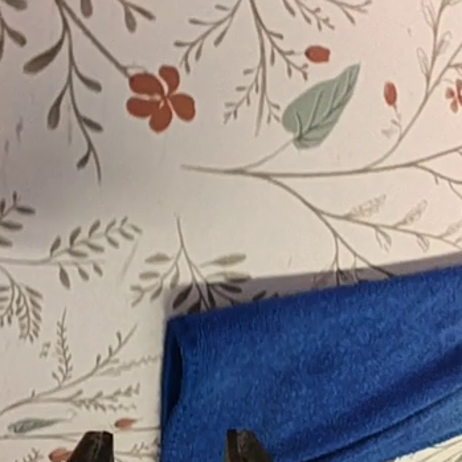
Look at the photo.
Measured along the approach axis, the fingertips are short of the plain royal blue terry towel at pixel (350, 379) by 7 centimeters.
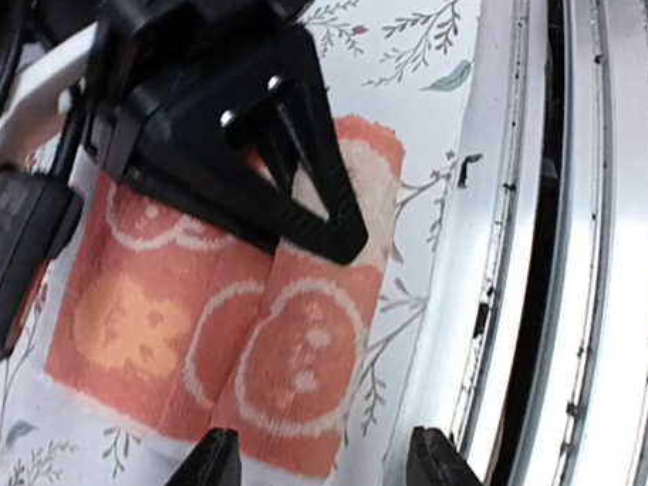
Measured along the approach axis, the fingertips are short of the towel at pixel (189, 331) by 8 centimeters.
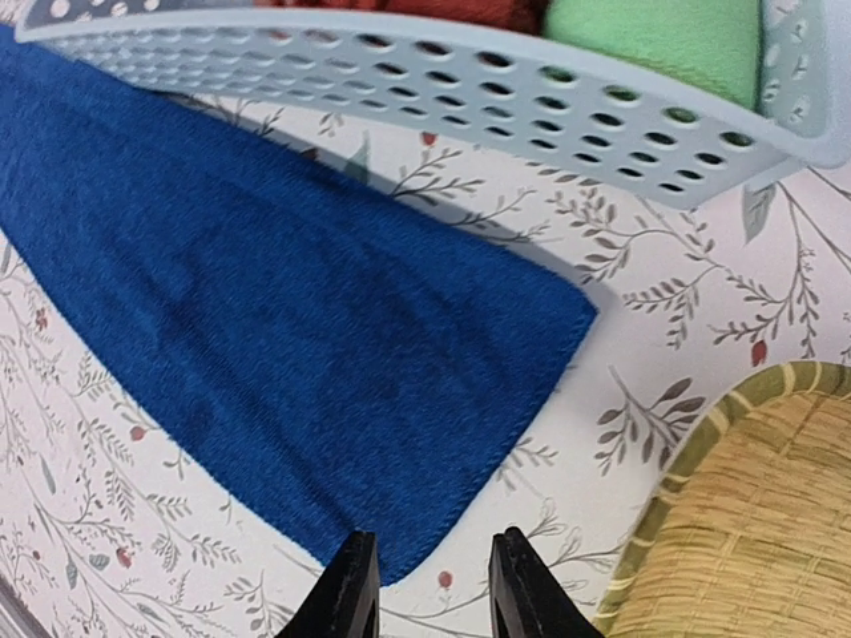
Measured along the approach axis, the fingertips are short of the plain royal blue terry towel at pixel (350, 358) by 8 centimeters.
